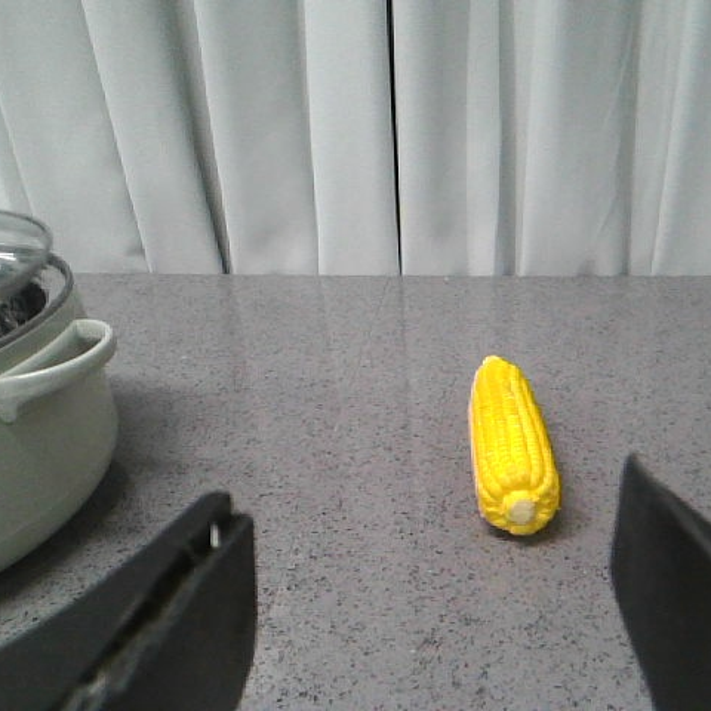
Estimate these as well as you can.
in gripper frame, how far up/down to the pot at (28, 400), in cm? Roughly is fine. In the tool frame, the vertical correction needed to align with the pot at (28, 400) is 9cm down.
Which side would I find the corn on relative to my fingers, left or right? In the photo, the corn is found to the right of the gripper.
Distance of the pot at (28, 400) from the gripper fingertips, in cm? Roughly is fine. The distance separating the pot from the fingertips is 31cm.
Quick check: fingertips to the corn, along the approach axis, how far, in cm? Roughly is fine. In the gripper's forward direction, the gap from the tips to the corn measures 26cm.
